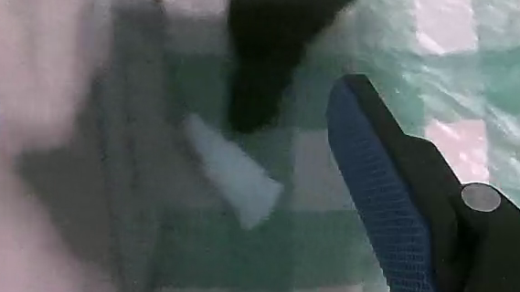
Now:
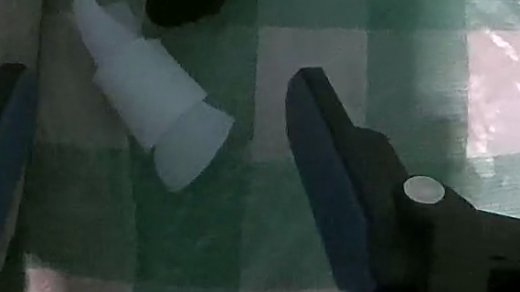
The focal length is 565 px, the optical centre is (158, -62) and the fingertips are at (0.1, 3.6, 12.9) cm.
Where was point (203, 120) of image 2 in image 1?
[265, 187]
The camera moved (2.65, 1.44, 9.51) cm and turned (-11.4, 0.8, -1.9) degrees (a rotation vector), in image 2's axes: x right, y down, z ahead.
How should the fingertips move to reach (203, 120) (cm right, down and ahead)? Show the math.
Same point in image 1: (265, 187)
Lens distortion: too large to triangulate
Depth by eye ≈ 12.9 cm
Right of the camera ≈ 1.1 cm
Down from the camera ≈ 4.3 cm
Offset = (right, down, depth) - fingertips = (1.1, 4.3, 12.9) - (0.1, 3.6, 12.9) = (1.0, 0.7, 0.0) cm
Would closing now pinch that exact spot? yes
